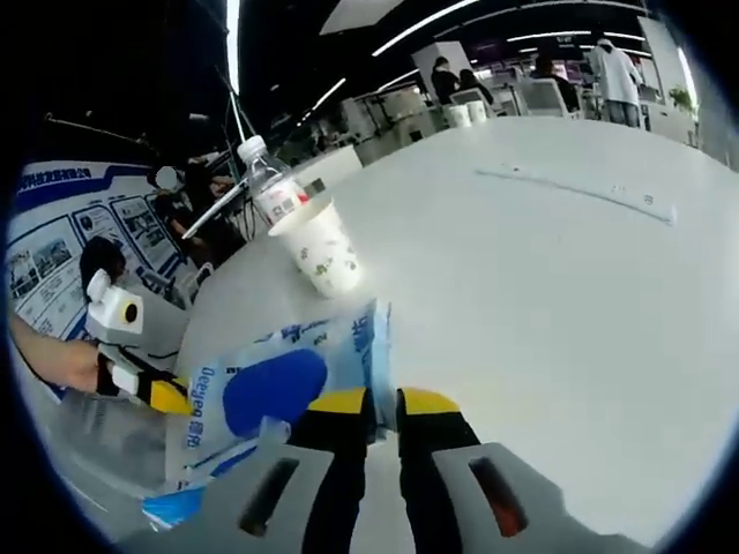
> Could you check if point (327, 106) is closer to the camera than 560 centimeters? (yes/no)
Yes
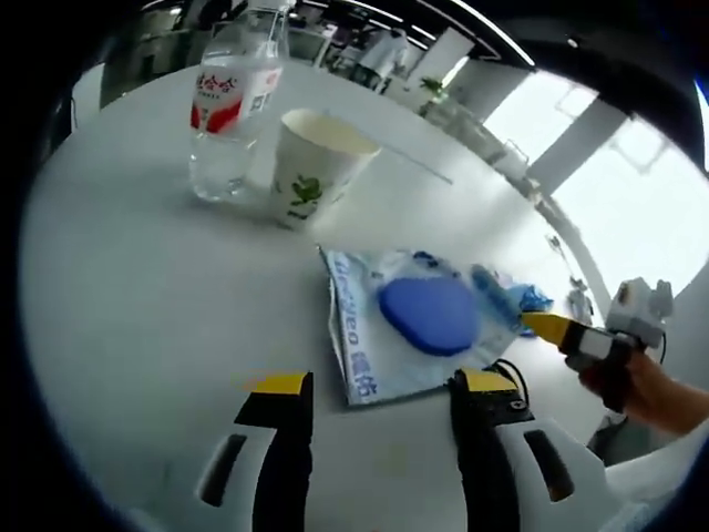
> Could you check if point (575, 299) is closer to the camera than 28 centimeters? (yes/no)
No
